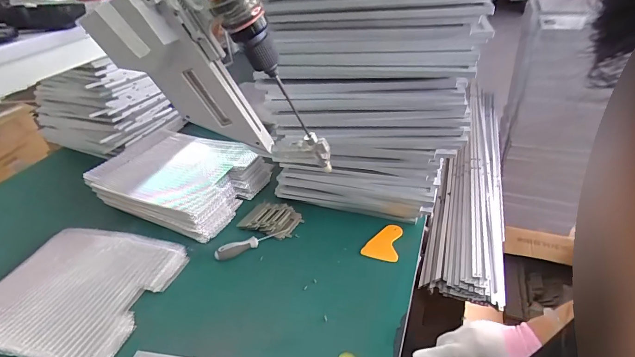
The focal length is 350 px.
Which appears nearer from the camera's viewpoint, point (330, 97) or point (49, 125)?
point (330, 97)

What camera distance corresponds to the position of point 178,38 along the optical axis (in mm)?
293

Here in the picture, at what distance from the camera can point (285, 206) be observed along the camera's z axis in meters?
0.809

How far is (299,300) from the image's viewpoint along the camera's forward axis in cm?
64.5

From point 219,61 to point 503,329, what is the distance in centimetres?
50.3

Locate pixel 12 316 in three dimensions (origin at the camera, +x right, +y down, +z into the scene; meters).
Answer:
(-0.517, 0.235, 0.601)

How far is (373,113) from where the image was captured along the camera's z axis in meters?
0.612

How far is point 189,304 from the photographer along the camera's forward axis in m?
0.633

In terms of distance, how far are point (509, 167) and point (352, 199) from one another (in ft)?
3.457

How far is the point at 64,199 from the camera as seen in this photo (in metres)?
1.106

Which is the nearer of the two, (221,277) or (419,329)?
(221,277)

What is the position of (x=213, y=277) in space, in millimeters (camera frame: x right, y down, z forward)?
(-197, 188, 671)

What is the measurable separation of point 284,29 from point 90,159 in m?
0.947

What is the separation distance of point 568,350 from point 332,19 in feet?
1.589

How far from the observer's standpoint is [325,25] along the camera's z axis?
0.544m

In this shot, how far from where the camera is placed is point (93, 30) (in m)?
0.279

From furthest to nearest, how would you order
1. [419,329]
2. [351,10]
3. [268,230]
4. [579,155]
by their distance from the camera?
[579,155]
[419,329]
[268,230]
[351,10]

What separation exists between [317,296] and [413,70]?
421mm

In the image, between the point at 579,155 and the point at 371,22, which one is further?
the point at 579,155

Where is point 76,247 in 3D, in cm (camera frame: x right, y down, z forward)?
(-49.9, 14.2, 73.5)

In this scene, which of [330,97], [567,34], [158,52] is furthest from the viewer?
[567,34]

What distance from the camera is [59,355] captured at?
0.546 metres

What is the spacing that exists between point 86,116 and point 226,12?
0.968m
